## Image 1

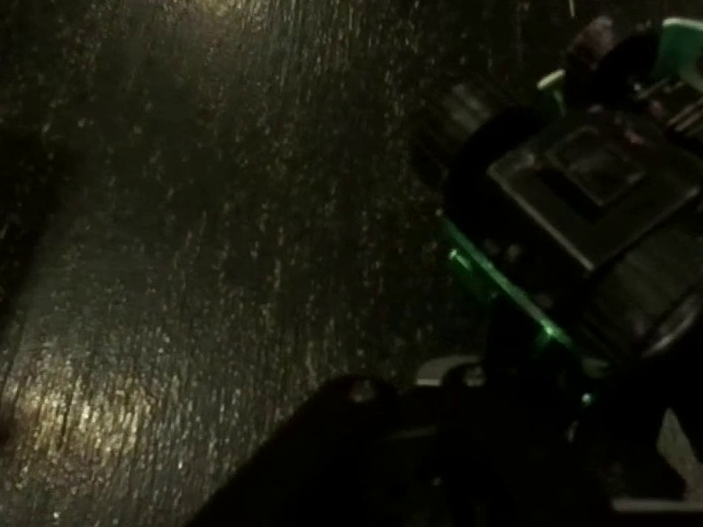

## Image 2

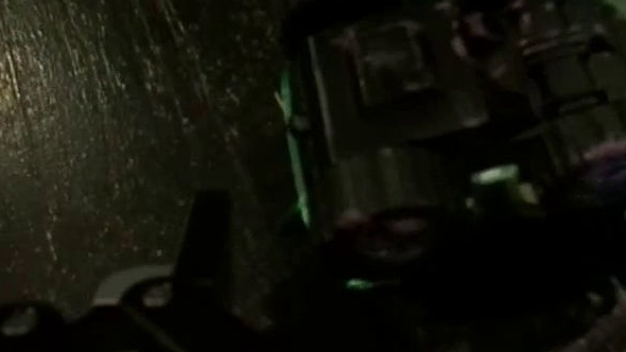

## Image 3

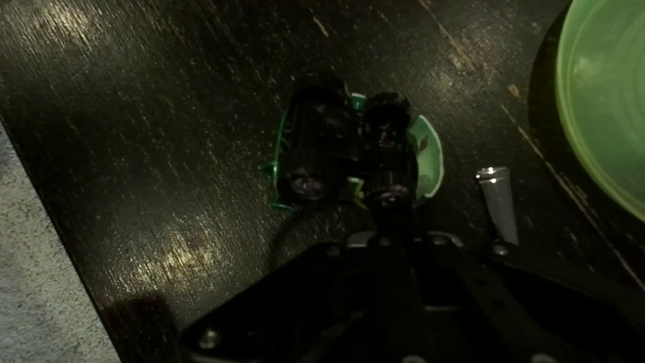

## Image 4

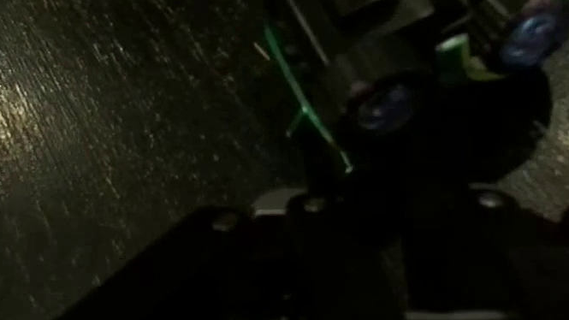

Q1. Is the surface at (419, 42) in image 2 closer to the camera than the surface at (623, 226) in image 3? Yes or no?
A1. yes

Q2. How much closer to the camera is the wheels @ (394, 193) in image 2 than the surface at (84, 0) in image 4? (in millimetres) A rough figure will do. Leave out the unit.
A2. 120

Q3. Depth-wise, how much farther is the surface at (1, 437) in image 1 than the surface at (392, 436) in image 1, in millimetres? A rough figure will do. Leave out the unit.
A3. 62

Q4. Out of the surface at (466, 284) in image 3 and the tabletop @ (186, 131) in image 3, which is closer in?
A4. surface at (466, 284) in image 3

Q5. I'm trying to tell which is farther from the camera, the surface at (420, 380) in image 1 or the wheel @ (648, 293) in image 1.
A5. surface at (420, 380) in image 1

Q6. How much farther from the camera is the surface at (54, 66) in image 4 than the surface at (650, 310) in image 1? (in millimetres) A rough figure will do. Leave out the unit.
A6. 124

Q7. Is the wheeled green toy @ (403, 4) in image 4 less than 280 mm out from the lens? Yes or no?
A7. yes

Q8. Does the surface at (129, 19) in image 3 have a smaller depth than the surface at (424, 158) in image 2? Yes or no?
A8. no

